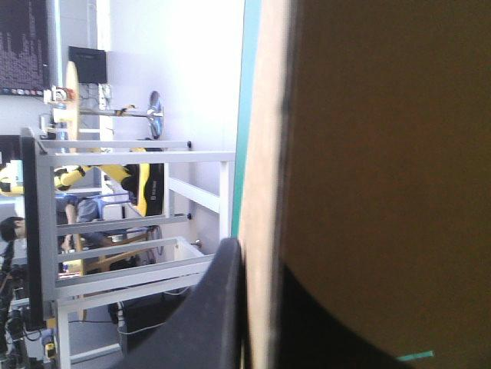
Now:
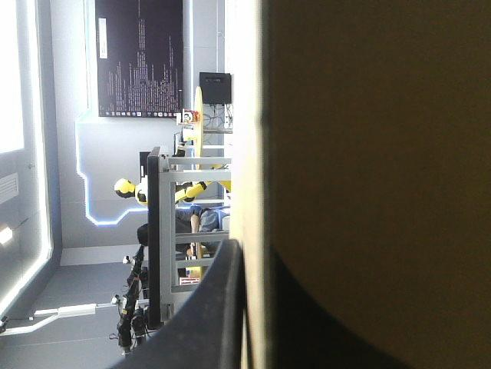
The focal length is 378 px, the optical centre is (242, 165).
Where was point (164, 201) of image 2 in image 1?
[43, 189]
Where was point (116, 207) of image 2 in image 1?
out of view
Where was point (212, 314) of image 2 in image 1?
on the gripper
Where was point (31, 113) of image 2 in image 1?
out of view
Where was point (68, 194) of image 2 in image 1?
out of view
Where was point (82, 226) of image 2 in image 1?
out of view
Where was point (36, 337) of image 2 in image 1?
out of view
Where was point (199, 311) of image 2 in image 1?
on the gripper
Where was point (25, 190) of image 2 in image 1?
out of view
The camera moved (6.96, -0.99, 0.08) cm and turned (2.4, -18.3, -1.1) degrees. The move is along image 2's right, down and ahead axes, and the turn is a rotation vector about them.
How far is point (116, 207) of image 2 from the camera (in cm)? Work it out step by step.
In image 1: out of view, so can't triangulate
Estimated depth: about 524.2 cm
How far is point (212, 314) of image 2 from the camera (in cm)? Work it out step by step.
In image 1: it moves with the camera, so can't triangulate
Estimated depth: about 7.6 cm
